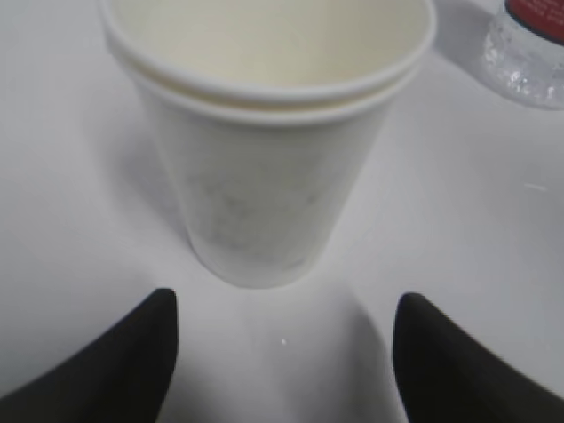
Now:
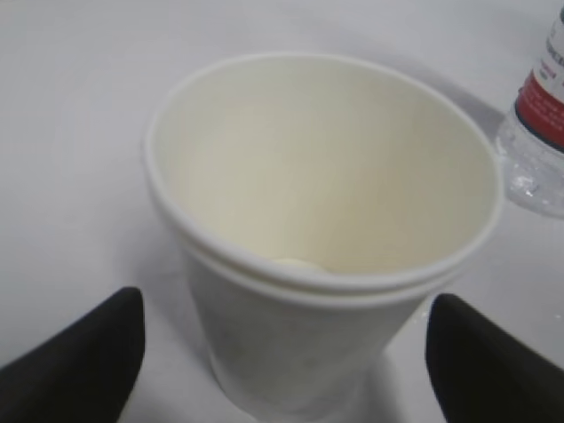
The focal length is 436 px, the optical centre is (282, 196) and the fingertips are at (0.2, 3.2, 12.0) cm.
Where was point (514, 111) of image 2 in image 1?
[503, 5]
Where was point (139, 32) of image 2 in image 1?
out of view
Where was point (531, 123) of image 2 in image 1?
[522, 17]
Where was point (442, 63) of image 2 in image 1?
out of view
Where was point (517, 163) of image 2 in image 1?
[505, 57]
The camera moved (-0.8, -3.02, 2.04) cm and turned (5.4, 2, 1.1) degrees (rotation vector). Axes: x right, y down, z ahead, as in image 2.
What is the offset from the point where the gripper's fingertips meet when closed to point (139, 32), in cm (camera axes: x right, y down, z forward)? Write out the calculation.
In image 1: out of view, so can't triangulate
Depth by eye ≈ 30.1 cm
Right of the camera ≈ -9.7 cm
Down from the camera ≈ -11.2 cm
From the fingertips = (right, down, depth) - fingertips = (-9.7, -11.2, 30.1) - (0.2, 3.2, 12.0) = (-9.9, -14.4, 18.1) cm
Between the fingers? no
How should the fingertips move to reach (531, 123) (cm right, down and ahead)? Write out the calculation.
In image 1: (522, 17)
Lens distortion: small
Without the rotation = (522, 17) rotated by (-5.4, -2, -1.1) degrees = (492, 62)
Parallax in y = 62 - 123 = -61 px
Pixels from centre = 62 - 196 = -134 px
Depth = (focal length * move down - pixels from centre * move ahead) / parallax = (436 * (-3.02) - (-134) * 2.04) / (-61) = (-1316.72 - (-273.36)) / (-61) = -1043.36 / (-61) = 17.1 cm
Right of the camera = (x - centre x) * depth / focal length = (531 - 282) * 17.1 / 436 = 9.8 cm
Down from the camera = (y - centre y) * depth / focal length = (123 - 196) * 17.1 / 436 = -2.9 cm
From the fingertips = (right, down, depth) - fingertips = (9.8, -2.9, 17.1) - (0.2, 3.2, 12.0) = (9.6, -6.1, 5.1) cm
Between the fingers? no
